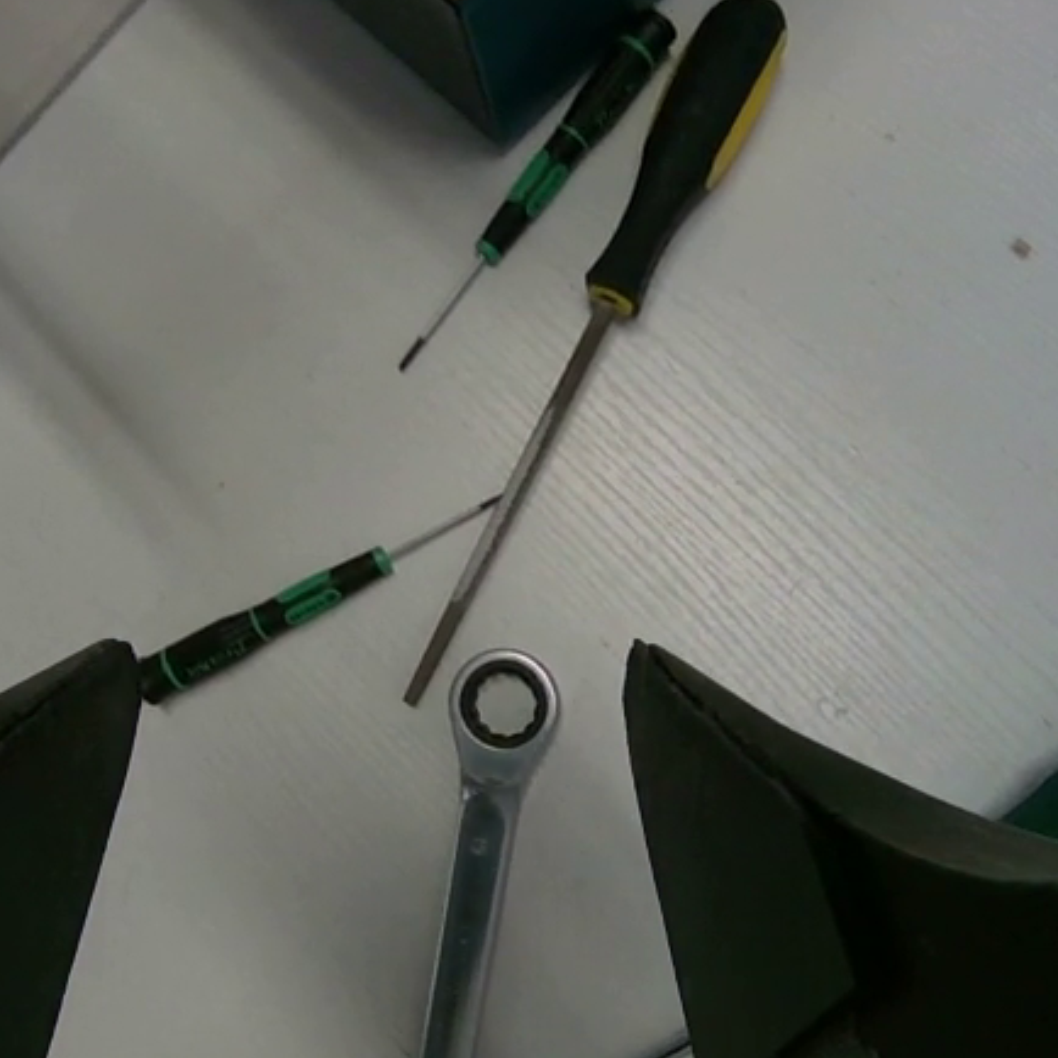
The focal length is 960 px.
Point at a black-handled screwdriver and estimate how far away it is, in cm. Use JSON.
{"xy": [644, 45], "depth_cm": 32.3}
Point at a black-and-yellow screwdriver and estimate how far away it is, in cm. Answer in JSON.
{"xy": [725, 76], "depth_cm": 30.3}
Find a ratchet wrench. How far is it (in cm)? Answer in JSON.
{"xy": [498, 754], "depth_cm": 31.0}
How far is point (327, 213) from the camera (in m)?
0.357
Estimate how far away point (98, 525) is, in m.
0.363
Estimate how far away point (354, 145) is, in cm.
35.8
